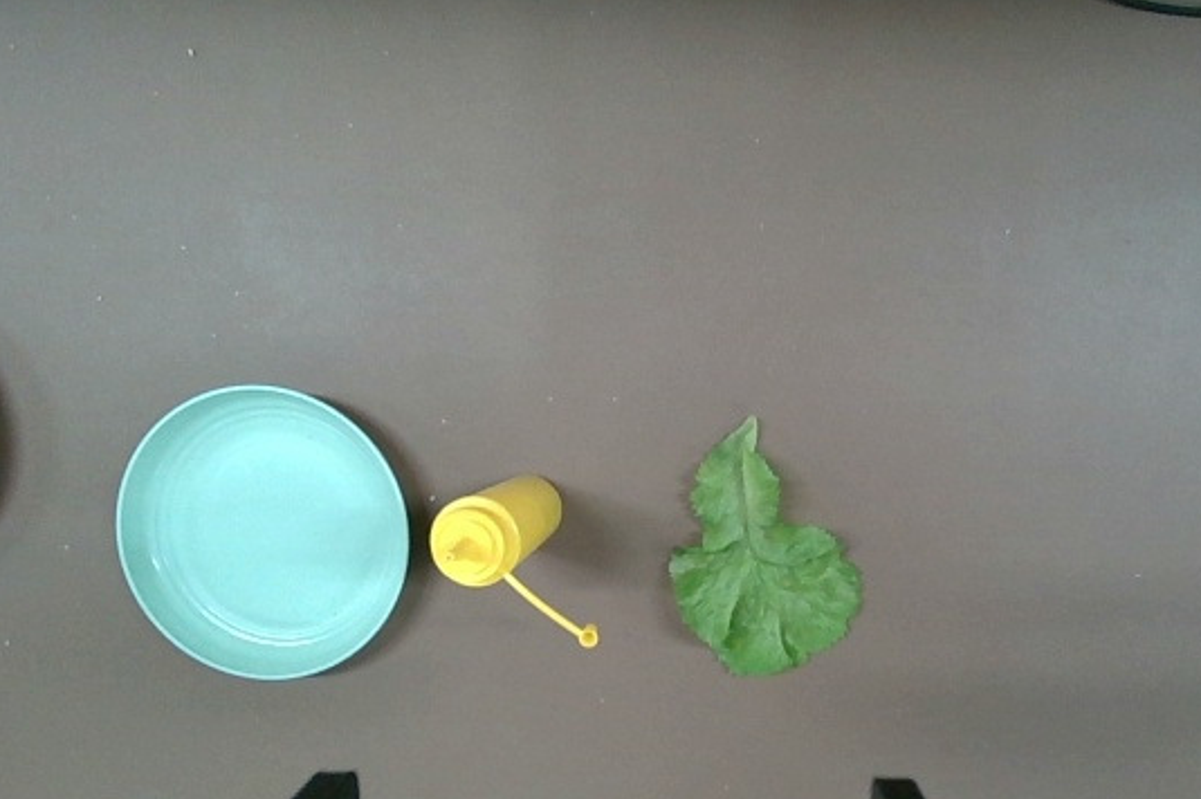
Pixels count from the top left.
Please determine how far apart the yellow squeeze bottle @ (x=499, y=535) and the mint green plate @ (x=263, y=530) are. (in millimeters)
Looks like 245 mm.
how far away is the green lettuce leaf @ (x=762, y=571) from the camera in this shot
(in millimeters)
The camera is 577 mm from the green lettuce leaf @ (x=762, y=571).
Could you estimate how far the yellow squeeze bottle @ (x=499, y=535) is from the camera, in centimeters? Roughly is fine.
44 cm or so.
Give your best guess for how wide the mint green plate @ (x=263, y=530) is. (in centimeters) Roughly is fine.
Roughly 20 cm.
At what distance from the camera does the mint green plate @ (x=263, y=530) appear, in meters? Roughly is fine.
0.59 m or so.
